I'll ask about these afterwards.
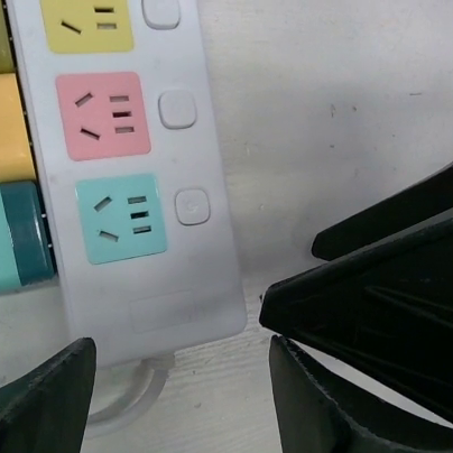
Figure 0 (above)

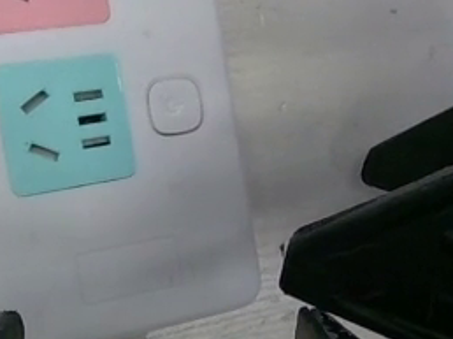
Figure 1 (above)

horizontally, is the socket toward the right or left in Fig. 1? left
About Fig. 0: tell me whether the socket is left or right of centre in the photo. left
